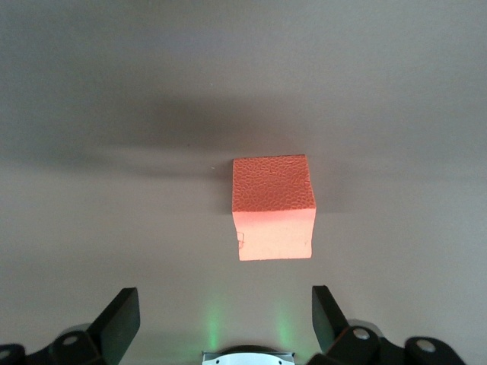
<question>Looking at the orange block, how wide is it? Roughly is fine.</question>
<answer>57 millimetres</answer>
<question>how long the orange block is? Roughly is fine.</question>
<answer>82 millimetres</answer>
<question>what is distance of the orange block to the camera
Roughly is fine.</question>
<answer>210 millimetres</answer>
